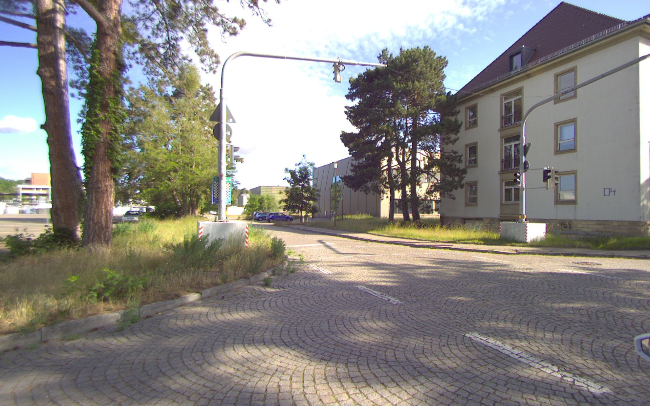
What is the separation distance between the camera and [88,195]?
8683 mm

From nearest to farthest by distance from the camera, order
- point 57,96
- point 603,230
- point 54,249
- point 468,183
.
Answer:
point 54,249 < point 57,96 < point 603,230 < point 468,183

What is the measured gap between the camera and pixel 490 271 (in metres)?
8.01

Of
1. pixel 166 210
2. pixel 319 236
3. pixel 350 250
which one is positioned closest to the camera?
pixel 350 250

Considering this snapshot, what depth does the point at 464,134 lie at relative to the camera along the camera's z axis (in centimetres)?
3174

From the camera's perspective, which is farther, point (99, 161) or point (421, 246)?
point (421, 246)

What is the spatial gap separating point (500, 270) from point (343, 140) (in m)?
26.5

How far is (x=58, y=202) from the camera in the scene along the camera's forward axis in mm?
9150

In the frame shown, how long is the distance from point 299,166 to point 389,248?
2822 cm

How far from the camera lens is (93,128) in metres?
8.59

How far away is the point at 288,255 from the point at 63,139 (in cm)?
699

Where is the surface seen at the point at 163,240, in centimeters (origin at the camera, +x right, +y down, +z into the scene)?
(-552, 112, 1120)

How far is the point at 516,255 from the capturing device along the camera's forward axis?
11.5m

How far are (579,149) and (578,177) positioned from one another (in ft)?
6.07

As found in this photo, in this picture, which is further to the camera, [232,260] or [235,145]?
[235,145]

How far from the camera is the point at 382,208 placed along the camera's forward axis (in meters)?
46.0

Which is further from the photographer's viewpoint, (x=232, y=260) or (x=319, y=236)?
(x=319, y=236)

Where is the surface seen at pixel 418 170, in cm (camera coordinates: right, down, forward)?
(768, -283, 2813)

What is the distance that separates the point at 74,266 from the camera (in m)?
6.86

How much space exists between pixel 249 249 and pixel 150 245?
10.1 feet

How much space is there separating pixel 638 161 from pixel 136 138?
4703 cm

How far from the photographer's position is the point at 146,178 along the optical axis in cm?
4147

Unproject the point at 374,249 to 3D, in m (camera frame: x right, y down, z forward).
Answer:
(1.79, 1.58, 12.54)
